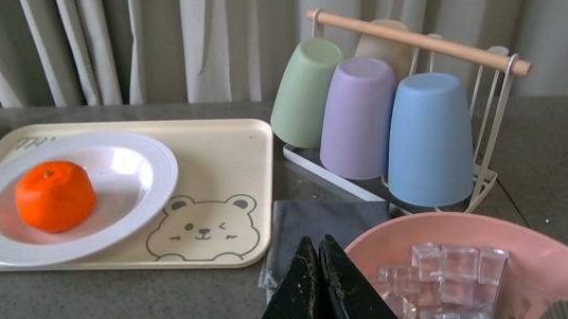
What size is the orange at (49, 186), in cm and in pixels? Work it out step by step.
True size ≈ 7.3 cm
Edge pixels: (40, 163), (67, 229)
Size in pixels = √((67 - 40)² + (229 - 163)²) = 71 px
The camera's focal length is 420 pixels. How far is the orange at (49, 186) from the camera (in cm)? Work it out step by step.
Depth = focal length · true size / size in pixels = 420 · 7.3 / 71 = 43.2 cm
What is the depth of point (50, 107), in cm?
67.9
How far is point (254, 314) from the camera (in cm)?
35.4
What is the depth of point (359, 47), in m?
0.499
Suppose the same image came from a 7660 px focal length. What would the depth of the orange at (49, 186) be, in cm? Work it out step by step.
Depth = focal length · true size / size in pixels = 7660 · 7.3 / 71 = 787.6 cm
